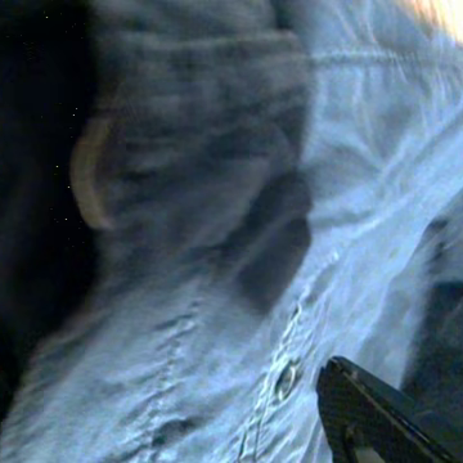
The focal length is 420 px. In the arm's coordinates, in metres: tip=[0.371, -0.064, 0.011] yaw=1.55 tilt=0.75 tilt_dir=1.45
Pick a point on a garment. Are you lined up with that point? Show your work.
Garment: pixel (305, 145)
Spot straight below the gripper: (137, 354)
Error right in the image ~ 0.073 m
Error up in the image ~ 0.036 m
Image right, in the arm's axes = (cos(yaw), sin(yaw)) = (cos(1.55), sin(1.55)) = (0.021, 1.000)
Image up, in the arm's axes = (-sin(yaw), cos(yaw)) = (-1.000, 0.021)
Move = error right * image right + error up * image up = 0.073 * (0.021, 1.000) + 0.036 * (-1.000, 0.021) = (-0.034, 0.074) m
Goal = tip + move = (0.371, -0.064) + (-0.034, 0.074) = (0.337, 0.010) m
Length of the move = sqrt((-0.034)**2 + 0.074**2) = 0.081 m
Lined up (within 0.02 m)? 0.081 >= 0.02, so no
